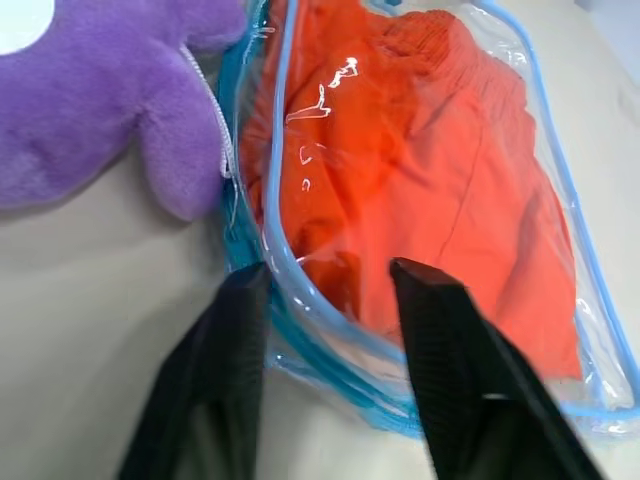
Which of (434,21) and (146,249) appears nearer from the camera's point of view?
(146,249)

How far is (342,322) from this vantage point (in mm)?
98

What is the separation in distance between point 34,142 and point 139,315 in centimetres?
5.3

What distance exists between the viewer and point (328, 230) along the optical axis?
0.120 metres

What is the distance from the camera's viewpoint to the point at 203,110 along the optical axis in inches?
4.39

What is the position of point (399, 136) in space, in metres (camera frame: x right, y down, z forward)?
(0.034, -0.040, 0.153)

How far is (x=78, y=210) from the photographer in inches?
4.72

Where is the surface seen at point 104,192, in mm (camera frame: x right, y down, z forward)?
(-68, -15, 127)

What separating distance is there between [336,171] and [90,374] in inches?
3.63

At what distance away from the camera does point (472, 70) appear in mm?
194

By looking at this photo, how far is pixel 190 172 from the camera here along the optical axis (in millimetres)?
115

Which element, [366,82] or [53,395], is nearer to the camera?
[53,395]

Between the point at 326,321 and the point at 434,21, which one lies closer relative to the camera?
the point at 326,321

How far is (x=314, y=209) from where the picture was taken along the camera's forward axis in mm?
120

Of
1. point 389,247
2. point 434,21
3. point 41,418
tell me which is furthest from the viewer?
point 434,21

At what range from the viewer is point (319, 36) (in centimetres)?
14.9

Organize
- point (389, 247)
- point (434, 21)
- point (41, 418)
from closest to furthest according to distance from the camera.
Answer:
point (41, 418), point (389, 247), point (434, 21)

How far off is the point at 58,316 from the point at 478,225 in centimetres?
14.8

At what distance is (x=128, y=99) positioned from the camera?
110 mm

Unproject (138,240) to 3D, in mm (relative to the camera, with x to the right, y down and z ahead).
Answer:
(-55, 0, 125)

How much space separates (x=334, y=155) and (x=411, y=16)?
4.04 inches
